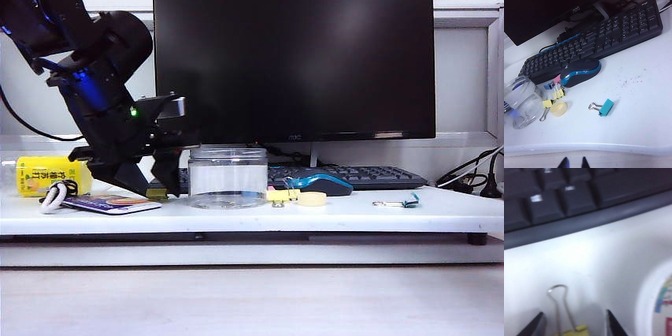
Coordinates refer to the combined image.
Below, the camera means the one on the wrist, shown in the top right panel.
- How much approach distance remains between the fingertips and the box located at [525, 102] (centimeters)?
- 22.7 cm
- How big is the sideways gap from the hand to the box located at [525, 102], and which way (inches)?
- left by 5.2 in
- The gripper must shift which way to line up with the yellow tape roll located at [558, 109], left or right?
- left
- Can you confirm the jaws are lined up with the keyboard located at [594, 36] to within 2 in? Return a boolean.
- true
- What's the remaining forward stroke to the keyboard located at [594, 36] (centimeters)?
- 39.0 cm
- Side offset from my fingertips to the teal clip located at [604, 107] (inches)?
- right by 0.9 in
